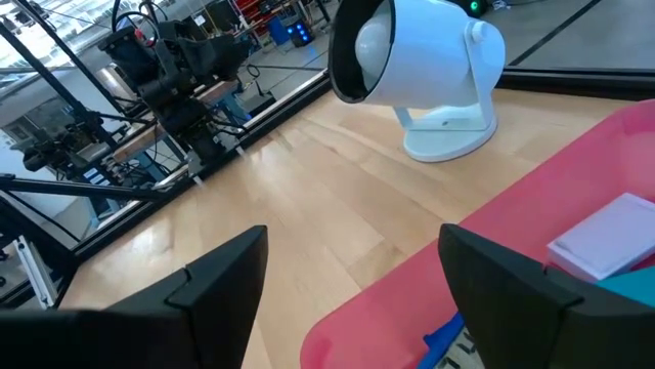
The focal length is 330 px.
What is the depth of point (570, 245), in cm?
20.1
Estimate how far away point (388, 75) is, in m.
0.275
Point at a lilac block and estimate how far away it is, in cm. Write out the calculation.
Position in the image: (606, 243)
Opposite edges: (591, 215), (627, 270)
Span in pixels = √((627 - 591)² + (270 - 215)²) = 66 px
True span ≈ 3.8 cm
Distance from the camera = focal length · true span / span in pixels = 330 · 3.8 / 66 = 19.0 cm
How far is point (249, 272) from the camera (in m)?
0.087
